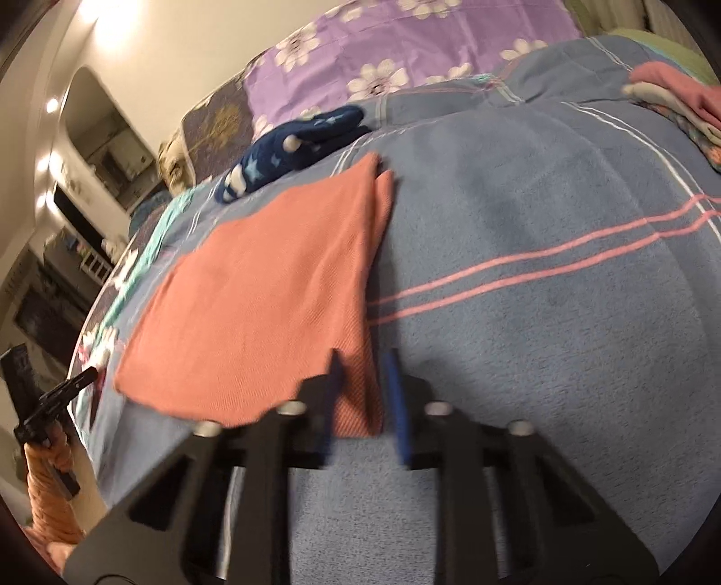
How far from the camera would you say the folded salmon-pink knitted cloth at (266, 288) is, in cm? 20.7 centimetres, roughly.
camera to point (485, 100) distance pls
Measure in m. About 0.490 metres.
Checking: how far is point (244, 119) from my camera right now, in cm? I'd estimate 104.6 centimetres.
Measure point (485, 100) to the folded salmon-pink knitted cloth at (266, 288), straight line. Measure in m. The distance is about 0.630 metres.
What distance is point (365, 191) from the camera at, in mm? Around 225 millimetres.
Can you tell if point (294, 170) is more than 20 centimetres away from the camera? yep
